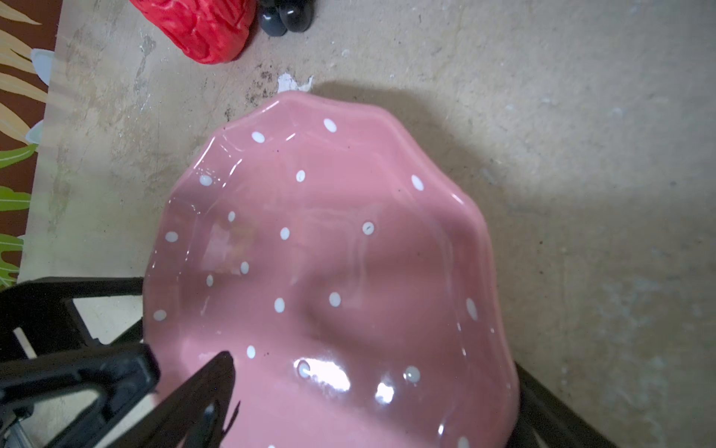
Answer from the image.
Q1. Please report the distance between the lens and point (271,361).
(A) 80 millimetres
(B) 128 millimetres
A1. (B)

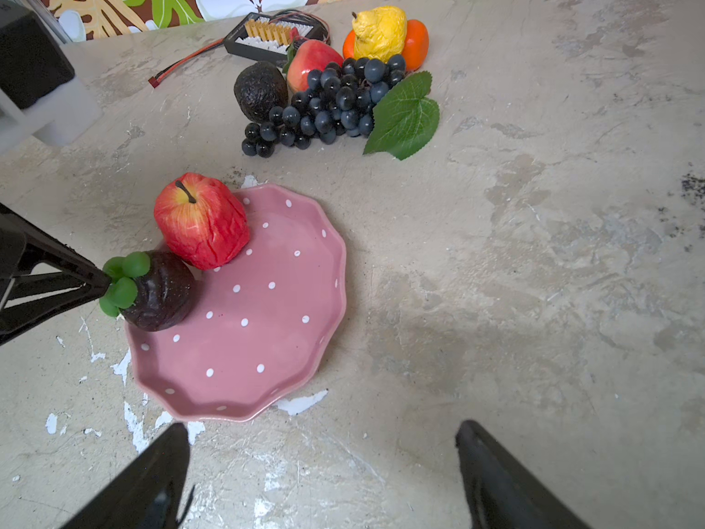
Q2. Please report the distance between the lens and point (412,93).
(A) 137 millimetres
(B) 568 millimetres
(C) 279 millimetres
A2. (C)

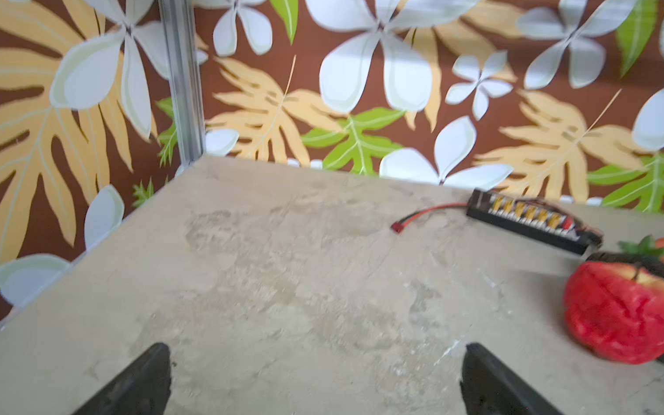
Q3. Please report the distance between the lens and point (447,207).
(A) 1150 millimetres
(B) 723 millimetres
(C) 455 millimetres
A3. (C)

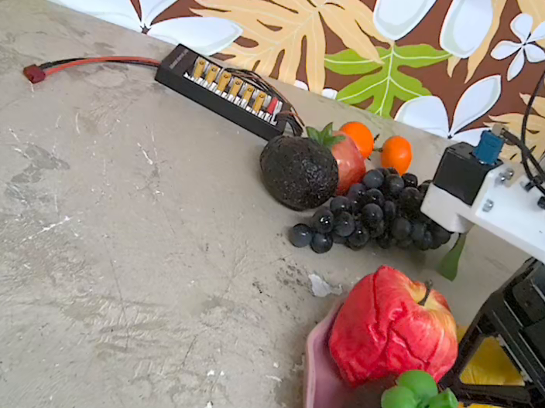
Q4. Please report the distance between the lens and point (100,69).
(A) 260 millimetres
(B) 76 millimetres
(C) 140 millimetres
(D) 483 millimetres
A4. (D)

